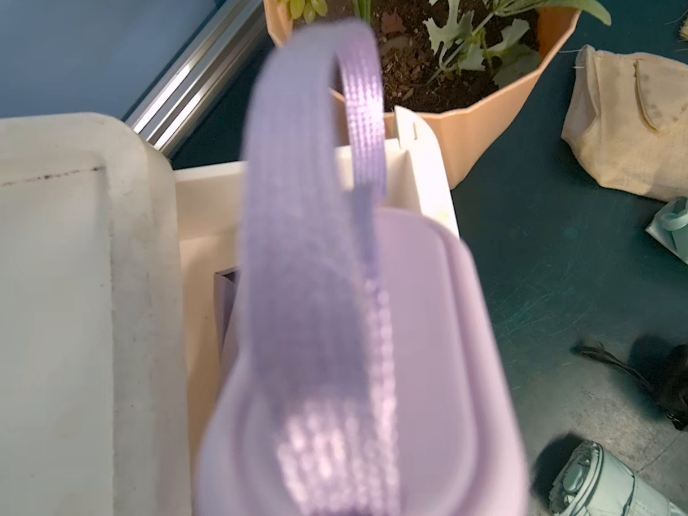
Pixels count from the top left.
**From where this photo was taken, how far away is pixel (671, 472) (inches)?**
12.3

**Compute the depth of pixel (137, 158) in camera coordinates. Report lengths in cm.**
16.3

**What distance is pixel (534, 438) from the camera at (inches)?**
13.1

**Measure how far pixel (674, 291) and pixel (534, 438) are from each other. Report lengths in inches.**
7.2

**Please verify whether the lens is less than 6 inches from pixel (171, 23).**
no

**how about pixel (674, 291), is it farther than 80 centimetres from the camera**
no

